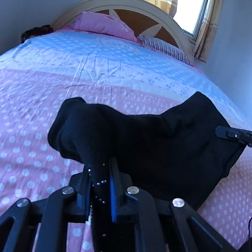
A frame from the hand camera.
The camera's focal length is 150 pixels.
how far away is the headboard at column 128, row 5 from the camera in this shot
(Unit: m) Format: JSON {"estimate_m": 1.416}
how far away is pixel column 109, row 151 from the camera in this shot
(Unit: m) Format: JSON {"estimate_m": 0.116}
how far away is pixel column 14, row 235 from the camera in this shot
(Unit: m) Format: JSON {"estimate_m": 0.035}
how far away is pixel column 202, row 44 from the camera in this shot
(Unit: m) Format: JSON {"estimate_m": 1.884}
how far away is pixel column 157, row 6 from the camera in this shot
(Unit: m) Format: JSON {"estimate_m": 1.478}
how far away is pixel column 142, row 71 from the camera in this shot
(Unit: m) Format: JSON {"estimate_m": 0.575}
